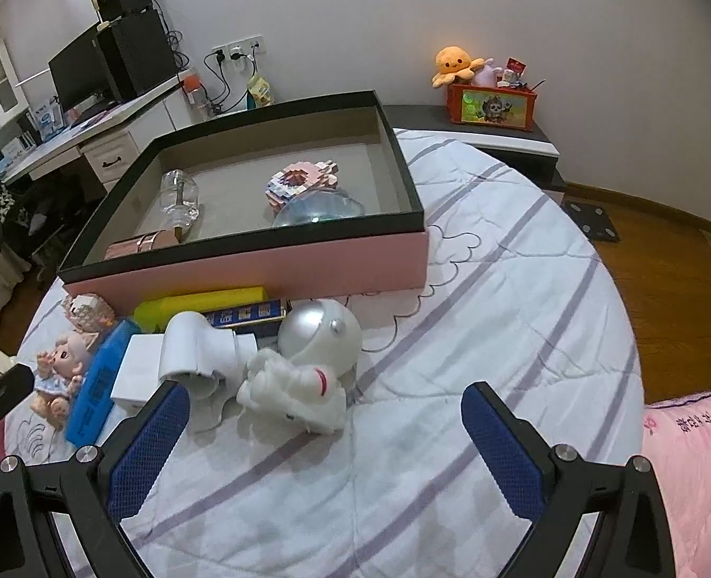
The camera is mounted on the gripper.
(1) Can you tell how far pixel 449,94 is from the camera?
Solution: about 1.012 meters
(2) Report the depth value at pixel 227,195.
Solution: about 0.298 meters
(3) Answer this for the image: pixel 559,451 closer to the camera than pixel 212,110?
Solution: yes
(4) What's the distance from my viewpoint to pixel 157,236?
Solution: about 0.202 meters
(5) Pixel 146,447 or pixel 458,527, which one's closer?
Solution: pixel 146,447
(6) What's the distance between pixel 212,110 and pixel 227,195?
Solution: about 1.278 meters
